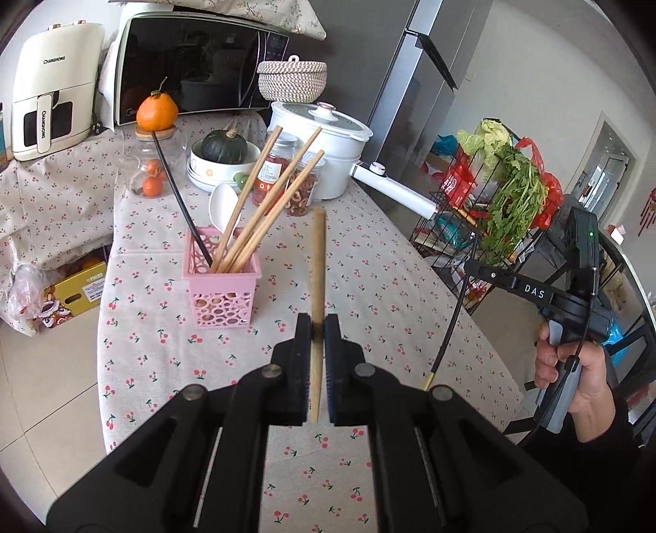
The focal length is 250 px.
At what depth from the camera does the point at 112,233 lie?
480mm

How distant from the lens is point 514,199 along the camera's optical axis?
1.193ft

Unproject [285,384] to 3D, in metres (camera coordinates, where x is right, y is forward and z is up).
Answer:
(-0.010, 0.071, -0.040)

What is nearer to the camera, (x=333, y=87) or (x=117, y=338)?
(x=117, y=338)

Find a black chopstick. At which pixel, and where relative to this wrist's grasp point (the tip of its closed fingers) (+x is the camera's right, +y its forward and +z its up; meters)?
[181, 201], offset (-0.144, 0.106, 0.095)

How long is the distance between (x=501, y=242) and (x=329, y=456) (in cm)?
50.2

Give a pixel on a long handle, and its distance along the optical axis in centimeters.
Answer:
[394, 189], 51.3 centimeters

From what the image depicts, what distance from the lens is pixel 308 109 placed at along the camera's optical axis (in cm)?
50.7

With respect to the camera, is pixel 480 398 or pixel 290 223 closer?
pixel 480 398

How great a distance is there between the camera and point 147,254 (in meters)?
0.314

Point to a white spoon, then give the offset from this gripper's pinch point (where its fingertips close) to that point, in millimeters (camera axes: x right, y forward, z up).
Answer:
(224, 205), offset (-100, 125, 91)

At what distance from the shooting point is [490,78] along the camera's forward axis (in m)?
1.710

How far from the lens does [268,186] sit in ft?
1.472

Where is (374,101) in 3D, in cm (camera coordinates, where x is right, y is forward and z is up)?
(17.2, 63.5, 46.8)

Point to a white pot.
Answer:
(328, 148)

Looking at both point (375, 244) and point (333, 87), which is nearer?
point (375, 244)

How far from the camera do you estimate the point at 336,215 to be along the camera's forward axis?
0.548 meters

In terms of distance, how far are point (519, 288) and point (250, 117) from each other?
2.598ft

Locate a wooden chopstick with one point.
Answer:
(317, 263)

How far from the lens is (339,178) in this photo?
1.720 ft

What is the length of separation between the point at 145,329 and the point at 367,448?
0.290 metres

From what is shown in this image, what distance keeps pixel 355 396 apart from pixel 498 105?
3.095 m

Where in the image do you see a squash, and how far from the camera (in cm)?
(224,156), 43.5 cm
